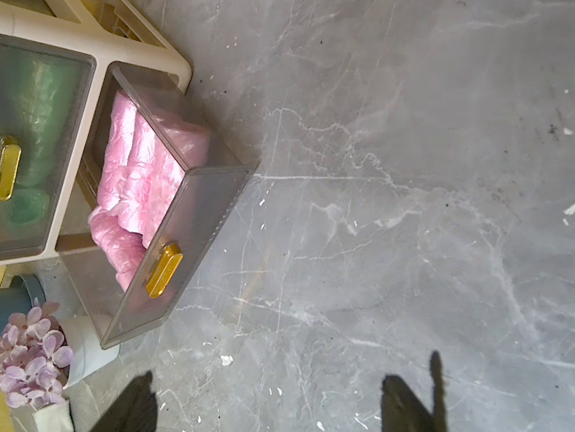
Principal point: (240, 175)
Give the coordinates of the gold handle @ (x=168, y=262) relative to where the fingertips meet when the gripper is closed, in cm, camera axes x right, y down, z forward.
-6.7, 0.9, 19.3

